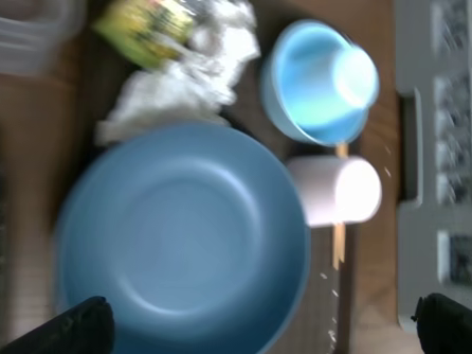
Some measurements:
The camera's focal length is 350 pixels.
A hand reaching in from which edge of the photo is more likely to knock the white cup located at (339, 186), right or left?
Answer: right
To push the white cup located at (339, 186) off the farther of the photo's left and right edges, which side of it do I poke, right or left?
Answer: right
